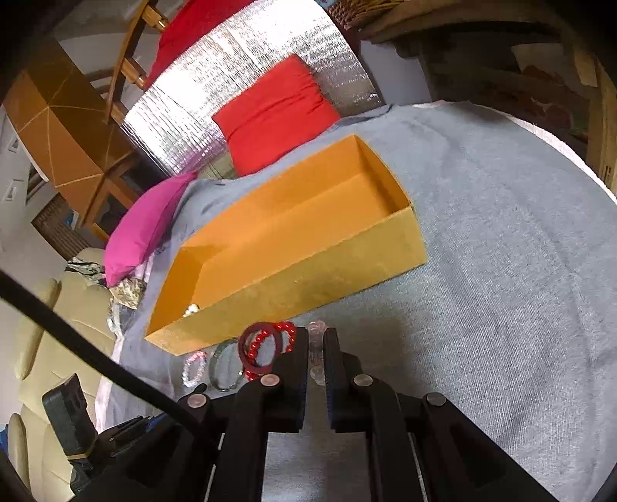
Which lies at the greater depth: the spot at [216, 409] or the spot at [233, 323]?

the spot at [233, 323]

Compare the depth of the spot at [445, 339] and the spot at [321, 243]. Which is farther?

The spot at [321, 243].

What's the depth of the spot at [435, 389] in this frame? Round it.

The camera is 12 cm from the spot at [435, 389].

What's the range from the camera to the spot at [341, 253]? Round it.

17 cm.

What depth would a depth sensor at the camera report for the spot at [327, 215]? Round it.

30 cm from the camera.

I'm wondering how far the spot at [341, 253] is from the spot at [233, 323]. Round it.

Just about 14 cm.

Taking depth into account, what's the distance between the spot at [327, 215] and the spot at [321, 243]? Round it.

I get 5 cm.

